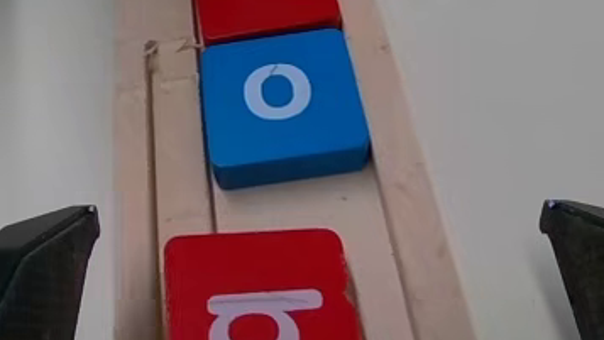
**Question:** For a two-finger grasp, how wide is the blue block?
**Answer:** ~1.3 inches

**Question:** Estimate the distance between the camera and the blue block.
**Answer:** ~5.4 inches

